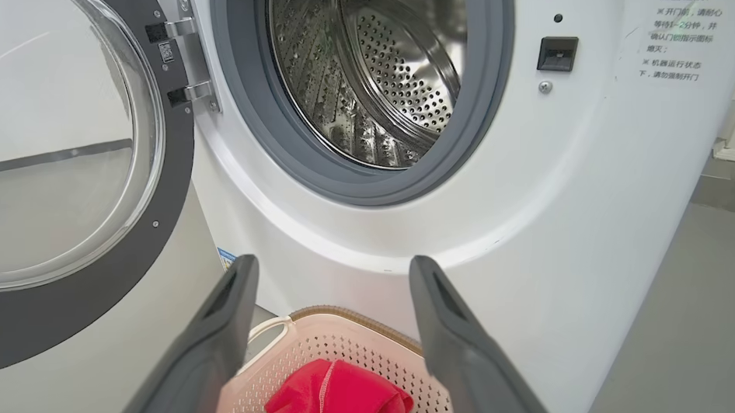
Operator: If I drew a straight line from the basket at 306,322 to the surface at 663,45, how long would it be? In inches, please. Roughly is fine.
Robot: 18 inches
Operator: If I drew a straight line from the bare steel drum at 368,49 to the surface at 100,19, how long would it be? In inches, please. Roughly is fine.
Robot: 17 inches
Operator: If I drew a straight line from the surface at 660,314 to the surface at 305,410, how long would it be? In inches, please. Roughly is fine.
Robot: 24 inches
